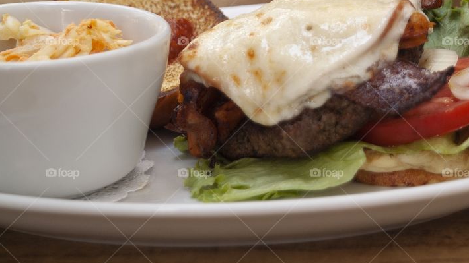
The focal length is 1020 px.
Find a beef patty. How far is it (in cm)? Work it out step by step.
Pixel: (308, 126)
Edges: (171, 128), (444, 82)
Size in pixels = √((444 − 171)² + (128 − 82)²) = 277 px
Real size ≈ 11.2 cm
Distance = focal length × real size ÷ size in pixels = 1020 × 11.2 ÷ 277 = 41.2 cm
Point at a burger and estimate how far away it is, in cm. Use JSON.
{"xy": [332, 84], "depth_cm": 39.9}
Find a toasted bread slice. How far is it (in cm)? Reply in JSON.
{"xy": [168, 12], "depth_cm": 54.5}
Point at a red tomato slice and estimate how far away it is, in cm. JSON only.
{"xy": [436, 114], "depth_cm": 41.0}
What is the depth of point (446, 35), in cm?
51.0
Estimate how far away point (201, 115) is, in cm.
42.1
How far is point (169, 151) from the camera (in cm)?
44.7
